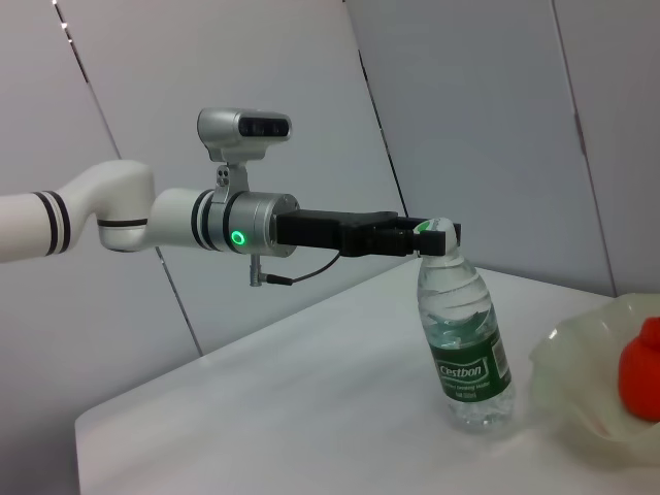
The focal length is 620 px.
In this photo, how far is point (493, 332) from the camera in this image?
521mm

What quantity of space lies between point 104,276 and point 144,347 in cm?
11.7

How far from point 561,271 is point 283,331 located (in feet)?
1.30

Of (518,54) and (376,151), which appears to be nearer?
(518,54)

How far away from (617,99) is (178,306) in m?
0.63

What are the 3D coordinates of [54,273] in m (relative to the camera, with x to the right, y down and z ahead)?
(-0.374, 0.033, 0.834)

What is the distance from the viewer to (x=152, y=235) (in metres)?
0.58

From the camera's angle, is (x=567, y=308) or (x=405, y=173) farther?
(x=405, y=173)

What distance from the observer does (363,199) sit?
1.02 metres

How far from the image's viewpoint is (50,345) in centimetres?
84.6

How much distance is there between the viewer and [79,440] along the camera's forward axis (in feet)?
2.56

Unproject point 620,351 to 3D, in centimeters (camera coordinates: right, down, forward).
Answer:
(24.6, 8.9, 54.7)

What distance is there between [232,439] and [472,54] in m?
0.54

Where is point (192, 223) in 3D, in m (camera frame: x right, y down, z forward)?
(-0.128, -0.023, 0.555)

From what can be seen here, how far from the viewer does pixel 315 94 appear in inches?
38.05

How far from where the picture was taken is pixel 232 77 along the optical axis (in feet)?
2.99

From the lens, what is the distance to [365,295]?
3.145ft

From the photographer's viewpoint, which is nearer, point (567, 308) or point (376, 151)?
point (567, 308)

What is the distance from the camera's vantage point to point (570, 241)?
765mm

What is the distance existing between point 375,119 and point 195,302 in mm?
409

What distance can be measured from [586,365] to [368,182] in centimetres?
55.3

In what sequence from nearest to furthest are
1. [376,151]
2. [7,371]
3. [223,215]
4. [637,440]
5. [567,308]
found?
[637,440] < [223,215] < [567,308] < [7,371] < [376,151]

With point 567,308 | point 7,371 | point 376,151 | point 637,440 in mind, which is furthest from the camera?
point 376,151
